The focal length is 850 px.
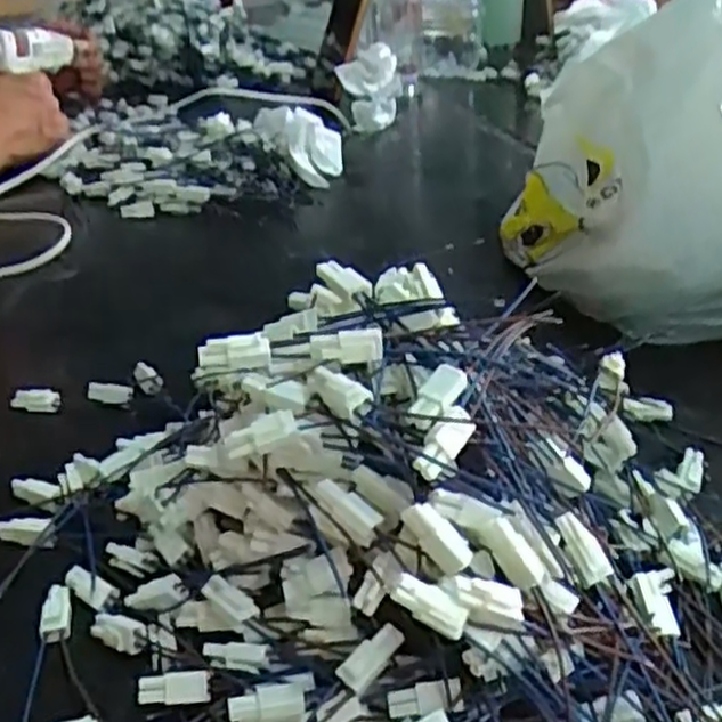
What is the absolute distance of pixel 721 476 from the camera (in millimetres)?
418

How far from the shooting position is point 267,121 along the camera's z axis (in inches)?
32.49

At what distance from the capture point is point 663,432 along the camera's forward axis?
1.452 feet

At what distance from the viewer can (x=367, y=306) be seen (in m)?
0.32

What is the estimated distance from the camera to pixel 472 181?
934 millimetres

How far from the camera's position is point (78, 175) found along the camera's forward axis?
82.5cm

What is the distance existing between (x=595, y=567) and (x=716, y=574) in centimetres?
8.4

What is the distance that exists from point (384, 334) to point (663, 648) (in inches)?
5.93

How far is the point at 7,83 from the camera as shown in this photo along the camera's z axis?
821mm

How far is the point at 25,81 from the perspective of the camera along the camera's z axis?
2.728 ft

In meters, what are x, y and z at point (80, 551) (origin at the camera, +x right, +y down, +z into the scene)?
(-0.126, 0.086, 0.391)

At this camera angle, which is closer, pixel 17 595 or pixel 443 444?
pixel 443 444

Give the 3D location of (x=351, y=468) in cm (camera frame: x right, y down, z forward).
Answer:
(-0.3, 3.9, 31.2)

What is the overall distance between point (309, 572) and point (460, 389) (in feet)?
0.27

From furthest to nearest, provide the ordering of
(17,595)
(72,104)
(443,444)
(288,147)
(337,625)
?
1. (72,104)
2. (288,147)
3. (17,595)
4. (337,625)
5. (443,444)

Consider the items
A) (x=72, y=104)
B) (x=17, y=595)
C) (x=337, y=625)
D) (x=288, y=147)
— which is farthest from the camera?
(x=72, y=104)

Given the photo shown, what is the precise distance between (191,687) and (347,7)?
3.365ft

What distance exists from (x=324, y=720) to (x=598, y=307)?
0.33 meters

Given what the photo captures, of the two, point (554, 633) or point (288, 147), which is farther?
point (288, 147)

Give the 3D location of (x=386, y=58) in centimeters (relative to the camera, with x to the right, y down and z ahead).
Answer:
(3.0, -35.6, 100.1)

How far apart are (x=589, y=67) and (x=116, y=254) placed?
1.431 feet

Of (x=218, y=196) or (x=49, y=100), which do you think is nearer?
(x=218, y=196)

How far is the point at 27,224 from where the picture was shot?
705 millimetres
